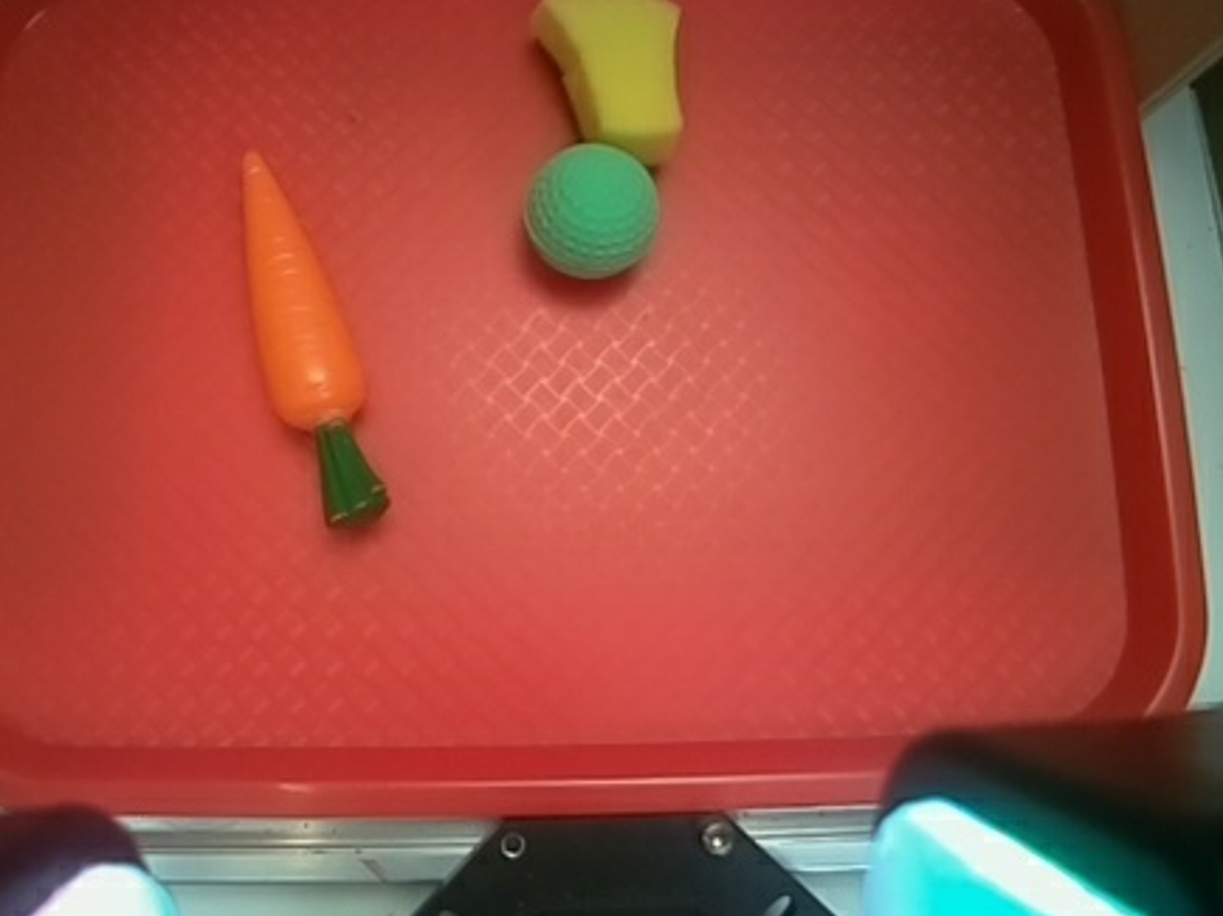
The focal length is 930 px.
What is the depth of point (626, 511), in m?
0.29
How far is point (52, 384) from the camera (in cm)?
29.5
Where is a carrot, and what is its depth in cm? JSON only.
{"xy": [311, 367], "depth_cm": 28.1}
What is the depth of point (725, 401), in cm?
29.4
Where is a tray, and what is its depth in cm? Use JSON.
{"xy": [781, 503], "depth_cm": 29.1}
